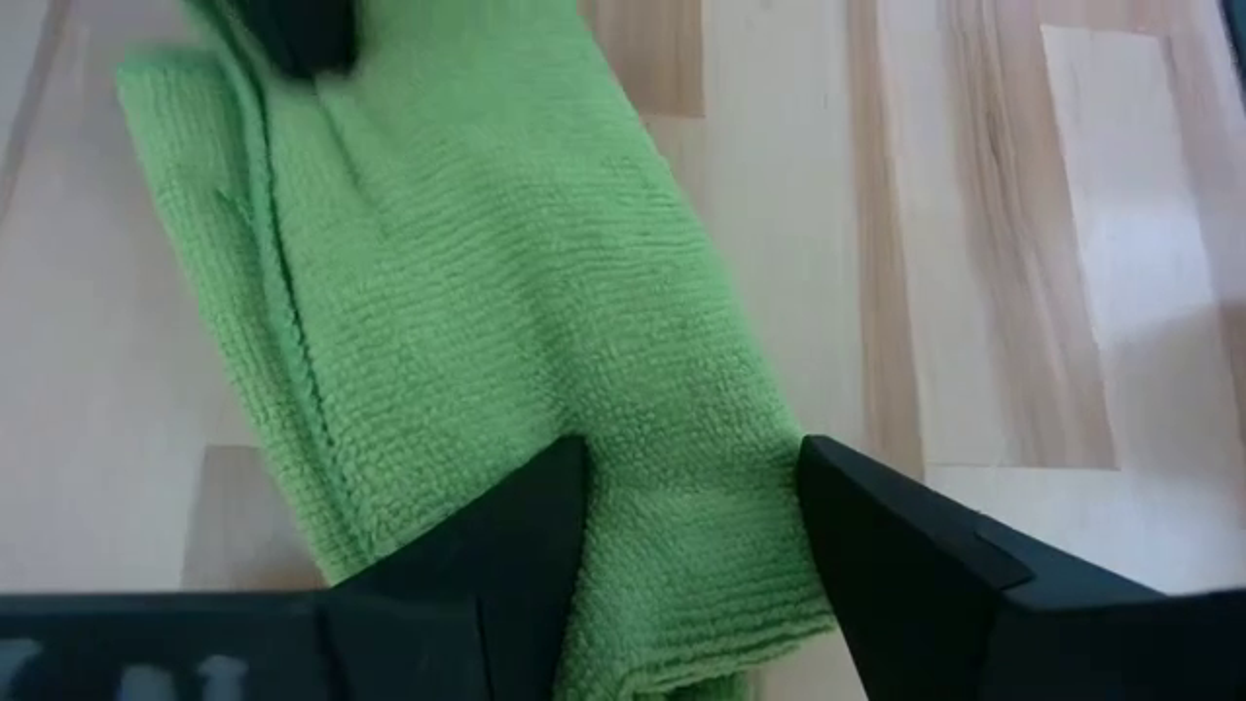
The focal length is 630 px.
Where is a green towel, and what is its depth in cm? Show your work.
Position in the image: (452, 263)
Edge pixels: (263, 446), (704, 236)
Apparent size = sqrt((704 - 263)^2 + (446 - 236)^2) = 488 px
Real size ≈ 8.3 cm
Depth = focal length * real size / apparent size = 630 * 8.3 / 488 = 10.7 cm
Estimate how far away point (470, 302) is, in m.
0.110
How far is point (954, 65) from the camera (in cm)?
13.9
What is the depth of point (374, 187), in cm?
11.6
